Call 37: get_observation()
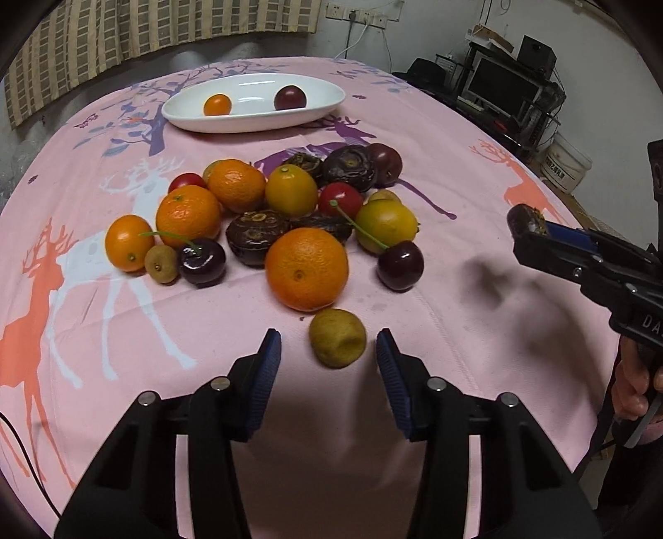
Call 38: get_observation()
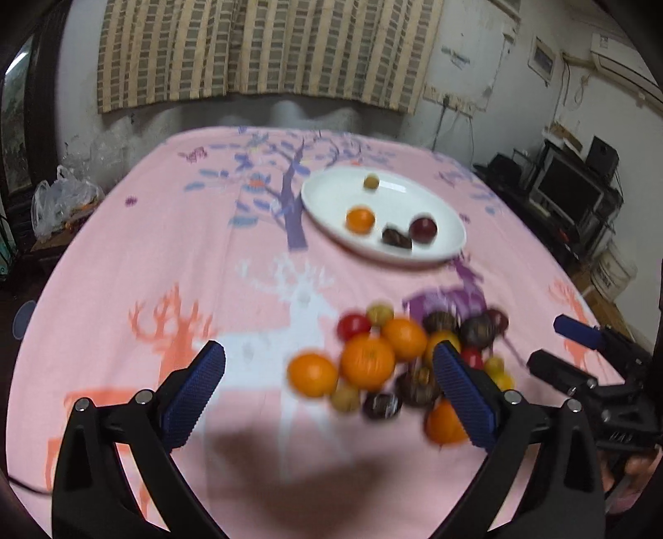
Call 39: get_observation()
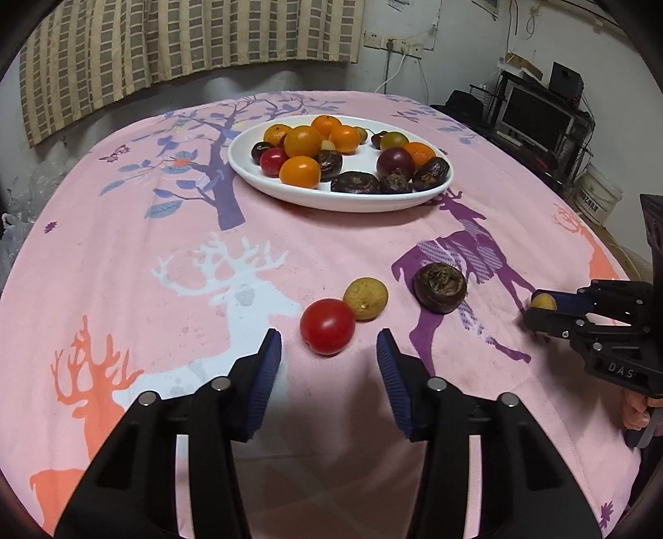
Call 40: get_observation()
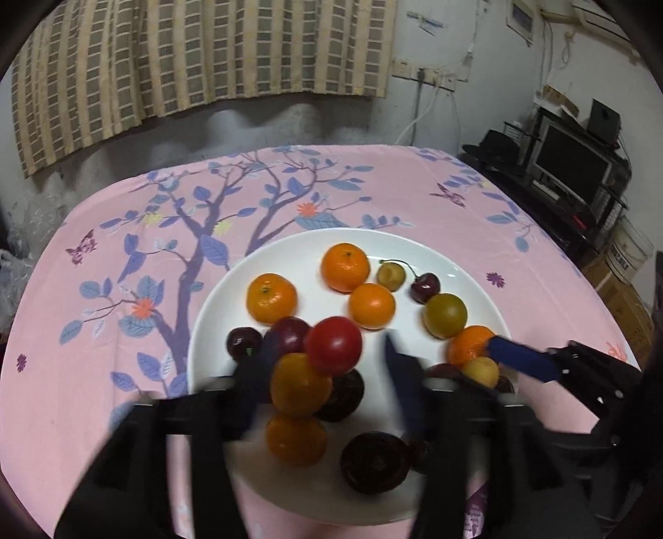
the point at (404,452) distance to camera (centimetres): 12.0
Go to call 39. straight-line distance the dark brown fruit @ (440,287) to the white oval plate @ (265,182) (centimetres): 15.3
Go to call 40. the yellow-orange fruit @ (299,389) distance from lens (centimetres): 12.4
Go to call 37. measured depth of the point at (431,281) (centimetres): 16.4
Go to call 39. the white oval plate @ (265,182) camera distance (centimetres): 19.1
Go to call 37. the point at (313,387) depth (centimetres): 11.7
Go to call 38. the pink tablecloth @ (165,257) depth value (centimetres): 24.9
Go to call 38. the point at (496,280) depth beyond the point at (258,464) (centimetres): 19.3
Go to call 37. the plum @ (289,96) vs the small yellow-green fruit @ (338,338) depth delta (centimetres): 14.1
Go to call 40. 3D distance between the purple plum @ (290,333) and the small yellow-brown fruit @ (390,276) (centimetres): 11.3
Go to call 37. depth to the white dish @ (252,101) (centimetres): 31.3
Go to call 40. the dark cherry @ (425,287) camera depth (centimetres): 22.2
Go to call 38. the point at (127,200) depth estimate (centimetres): 30.6
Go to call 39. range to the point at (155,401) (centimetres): 6.2
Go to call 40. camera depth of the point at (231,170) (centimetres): 38.5
